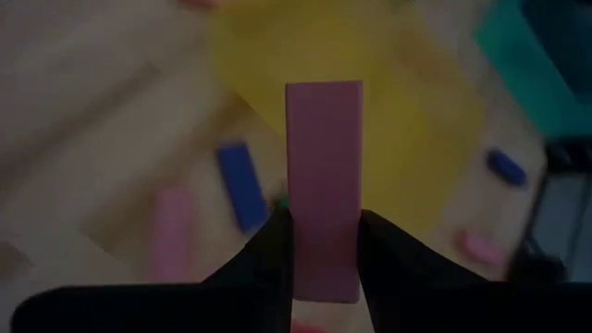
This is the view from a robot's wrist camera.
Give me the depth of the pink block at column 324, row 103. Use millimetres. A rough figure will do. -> about 91 millimeters
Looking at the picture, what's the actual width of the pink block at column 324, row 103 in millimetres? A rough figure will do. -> about 22 millimeters
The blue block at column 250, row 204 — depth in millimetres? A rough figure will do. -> about 252 millimeters
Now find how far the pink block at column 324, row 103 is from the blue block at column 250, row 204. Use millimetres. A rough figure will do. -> about 175 millimeters
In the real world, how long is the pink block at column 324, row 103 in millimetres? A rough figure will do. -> about 71 millimeters
